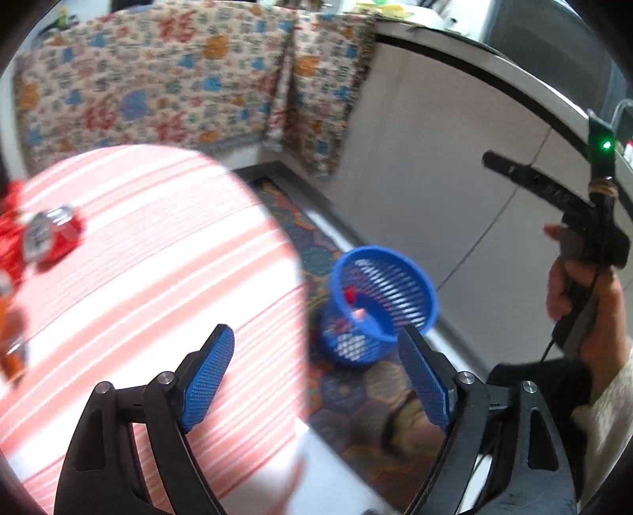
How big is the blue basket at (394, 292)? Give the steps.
Real size: about 29.5 cm
Opposite edges: (369, 364), (393, 251)
Size in the image = sqrt((393 - 369)^2 + (364 - 251)^2) = 116 px
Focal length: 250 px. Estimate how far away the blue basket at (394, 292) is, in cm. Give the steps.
Depth = focal length * real size / size in the image = 250 * 29.5 / 116 = 63.6 cm
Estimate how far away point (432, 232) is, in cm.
65.0
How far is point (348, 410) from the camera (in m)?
0.56
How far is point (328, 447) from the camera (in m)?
0.49
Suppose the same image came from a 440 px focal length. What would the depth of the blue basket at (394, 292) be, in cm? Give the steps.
Depth = focal length * real size / size in the image = 440 * 29.5 / 116 = 111.9 cm
